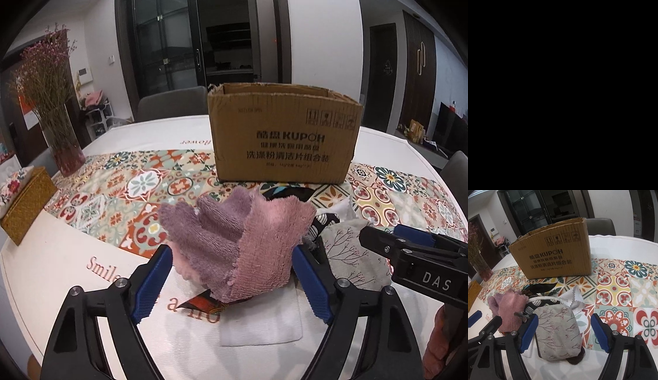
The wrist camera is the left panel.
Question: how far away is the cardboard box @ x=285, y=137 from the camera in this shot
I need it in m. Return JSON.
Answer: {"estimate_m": 0.243}

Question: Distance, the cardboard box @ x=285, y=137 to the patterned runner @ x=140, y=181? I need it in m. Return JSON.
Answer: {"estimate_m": 0.296}

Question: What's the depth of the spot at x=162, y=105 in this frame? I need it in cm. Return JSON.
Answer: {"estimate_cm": 69.6}

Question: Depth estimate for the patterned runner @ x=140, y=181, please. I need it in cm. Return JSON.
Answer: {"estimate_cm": 34.8}

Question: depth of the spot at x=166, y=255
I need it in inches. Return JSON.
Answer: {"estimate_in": 4.0}

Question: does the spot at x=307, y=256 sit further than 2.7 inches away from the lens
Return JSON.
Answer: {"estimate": true}

